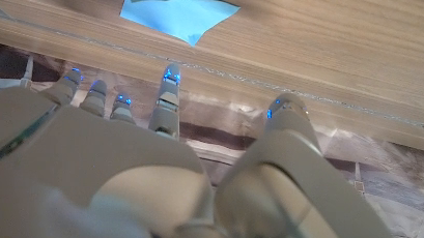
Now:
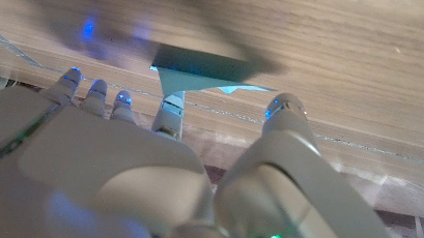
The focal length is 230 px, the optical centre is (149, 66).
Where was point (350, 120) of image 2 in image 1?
[303, 67]
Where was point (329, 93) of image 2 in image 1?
[283, 36]
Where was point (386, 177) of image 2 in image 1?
[336, 130]
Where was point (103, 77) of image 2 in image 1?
[76, 30]
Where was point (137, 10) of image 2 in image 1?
out of view
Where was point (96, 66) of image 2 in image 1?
[70, 16]
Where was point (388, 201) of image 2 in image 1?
[335, 150]
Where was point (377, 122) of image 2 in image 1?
[325, 67]
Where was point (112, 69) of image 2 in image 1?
[87, 19]
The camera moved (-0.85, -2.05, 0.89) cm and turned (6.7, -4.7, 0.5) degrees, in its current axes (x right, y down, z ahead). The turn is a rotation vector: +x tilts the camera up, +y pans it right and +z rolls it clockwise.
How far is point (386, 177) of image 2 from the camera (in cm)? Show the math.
Match in image 1: (336, 130)
Lens distortion: small, but non-square pixels can throw off triangulation
Depth by eye ≈ 56.7 cm
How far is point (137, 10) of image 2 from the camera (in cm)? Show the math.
Match in image 1: out of view, so can't triangulate
Depth by eye ≈ 12.0 cm
